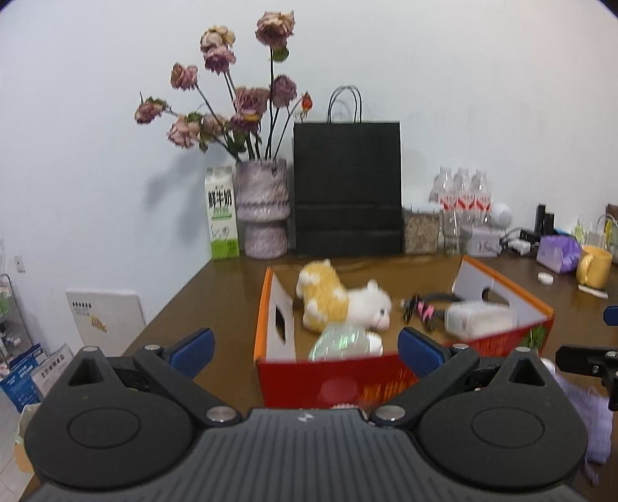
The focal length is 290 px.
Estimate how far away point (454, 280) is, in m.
0.46
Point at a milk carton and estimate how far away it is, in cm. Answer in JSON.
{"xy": [222, 214], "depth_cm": 69.8}
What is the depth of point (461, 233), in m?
0.67
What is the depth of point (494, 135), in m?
0.69
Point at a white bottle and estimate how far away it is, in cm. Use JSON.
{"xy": [479, 315], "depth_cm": 29.0}
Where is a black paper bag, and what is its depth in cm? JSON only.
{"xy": [347, 189], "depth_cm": 65.8}
